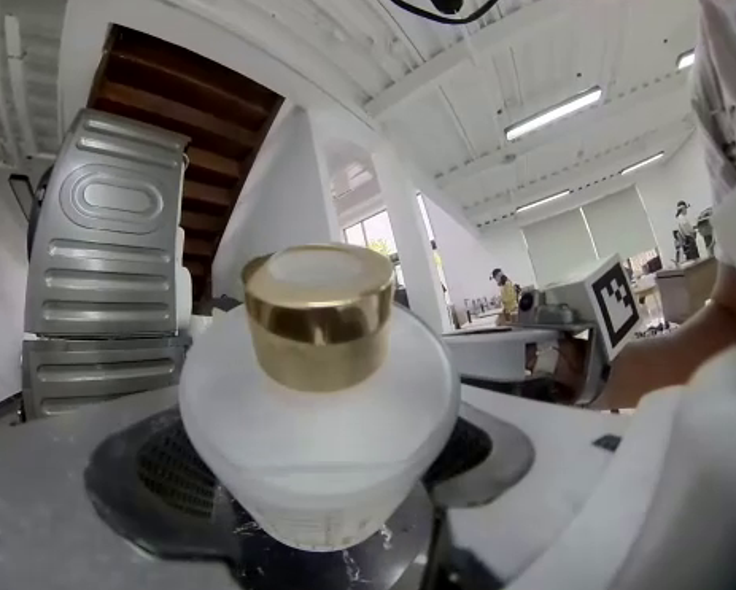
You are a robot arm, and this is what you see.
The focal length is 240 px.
closer: the surface at <380, 148> or the surface at <412, 62>: the surface at <412, 62>
camera range to the surface at <194, 48>: 0.66 m
the surface at <380, 70> distance from viewpoint: 1.43 m
the surface at <220, 231> distance from lens: 1.85 m
the surface at <491, 137> range from camera: 2.58 m
the surface at <531, 163> depth value: 3.38 m
estimated 3D distance, the surface at <220, 231> to the surface at <380, 148>: 1.71 m
